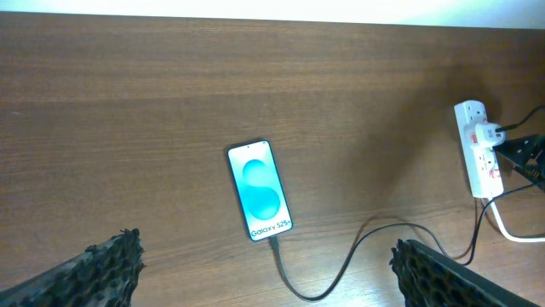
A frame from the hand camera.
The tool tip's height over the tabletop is 0.373 m.
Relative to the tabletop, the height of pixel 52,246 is 0.000 m.
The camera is 0.470 m above the tabletop.
